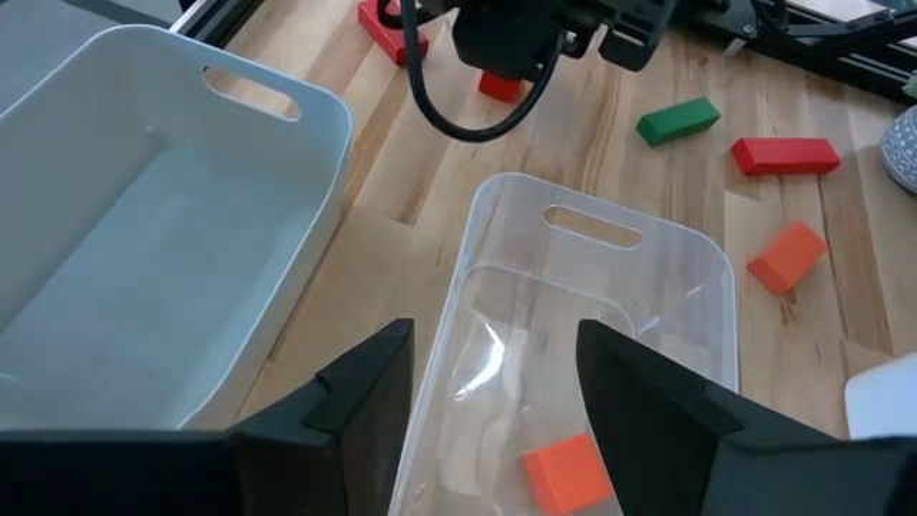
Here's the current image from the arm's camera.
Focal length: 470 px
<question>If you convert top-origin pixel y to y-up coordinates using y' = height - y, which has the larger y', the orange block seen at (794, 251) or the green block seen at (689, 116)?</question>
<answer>The green block</answer>
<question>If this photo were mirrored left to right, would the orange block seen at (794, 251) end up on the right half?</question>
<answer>No</answer>
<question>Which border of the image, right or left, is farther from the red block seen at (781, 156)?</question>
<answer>Left</answer>
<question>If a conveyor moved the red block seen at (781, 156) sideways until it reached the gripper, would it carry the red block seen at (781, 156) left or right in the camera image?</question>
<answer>Left</answer>
